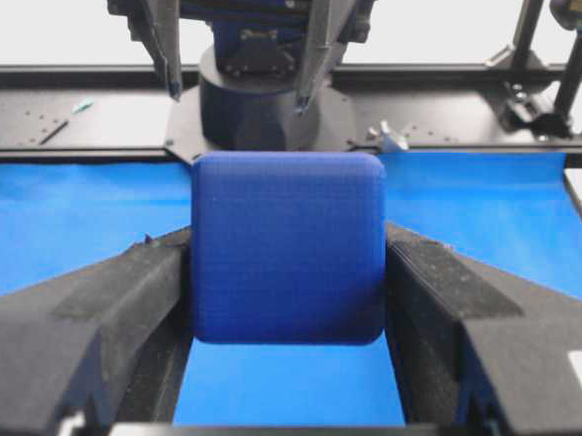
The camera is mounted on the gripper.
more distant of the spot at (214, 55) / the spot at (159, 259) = spot at (214, 55)
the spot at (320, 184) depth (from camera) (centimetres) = 13.8
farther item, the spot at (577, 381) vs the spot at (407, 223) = spot at (407, 223)
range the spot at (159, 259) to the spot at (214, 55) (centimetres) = 53.0
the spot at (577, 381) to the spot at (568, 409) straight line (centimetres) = 0.5
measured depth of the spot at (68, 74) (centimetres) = 76.3
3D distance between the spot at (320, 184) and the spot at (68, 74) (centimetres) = 70.4
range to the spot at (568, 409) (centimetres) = 8.4
